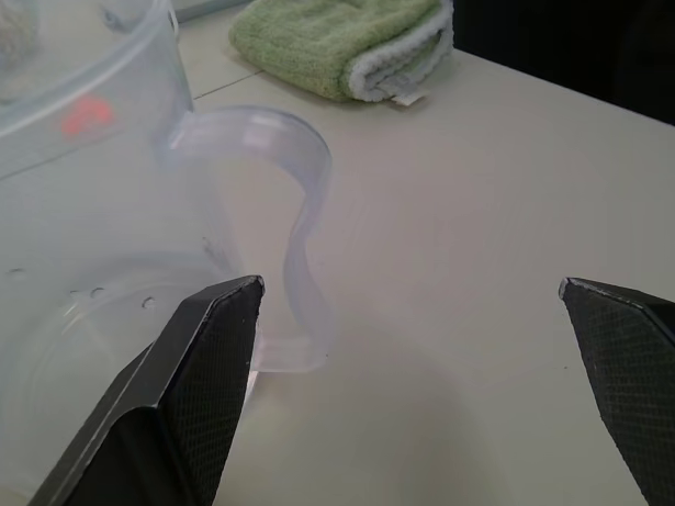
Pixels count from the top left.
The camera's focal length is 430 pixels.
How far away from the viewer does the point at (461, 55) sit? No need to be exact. Close to 33 cm.
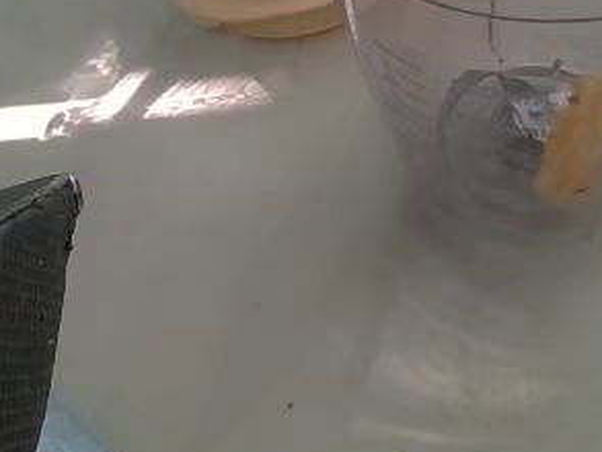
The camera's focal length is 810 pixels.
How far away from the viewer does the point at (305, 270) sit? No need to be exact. Close to 32 cm.
